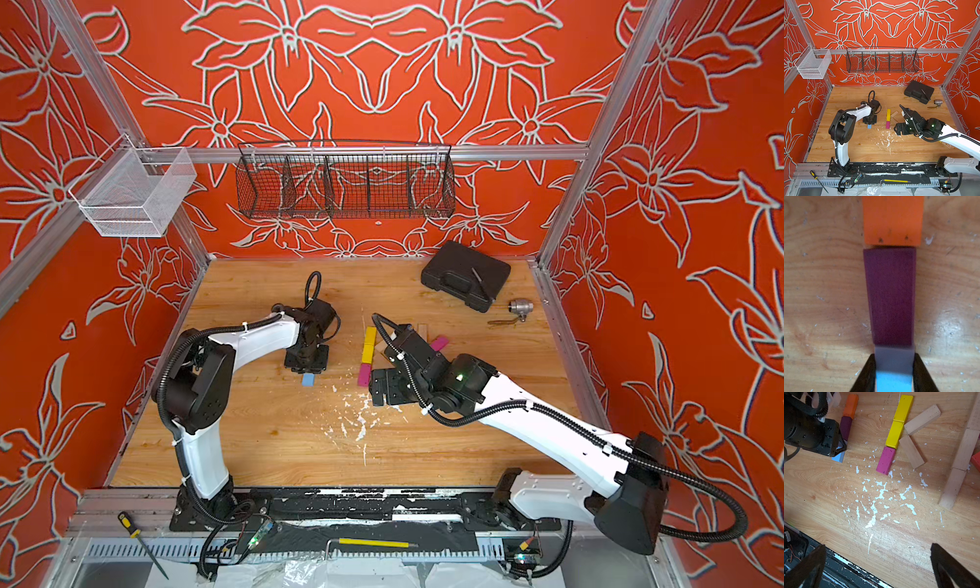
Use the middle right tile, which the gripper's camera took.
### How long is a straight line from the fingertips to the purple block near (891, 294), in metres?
0.058 m

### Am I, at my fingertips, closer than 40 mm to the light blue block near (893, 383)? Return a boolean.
True

